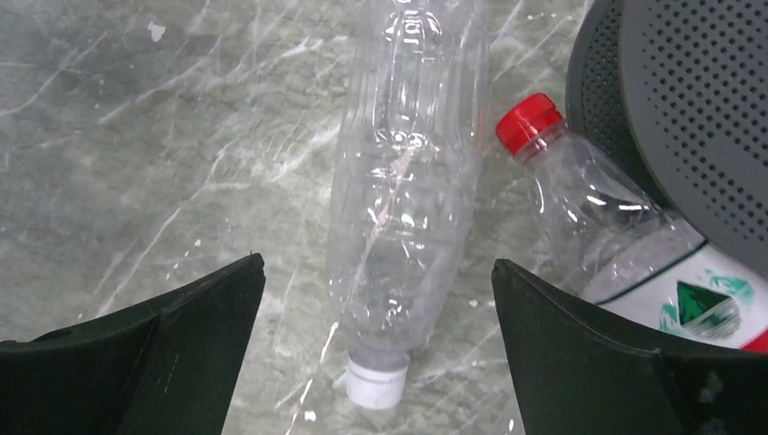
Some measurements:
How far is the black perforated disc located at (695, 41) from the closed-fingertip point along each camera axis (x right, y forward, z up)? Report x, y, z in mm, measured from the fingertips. [127, 6, 88]
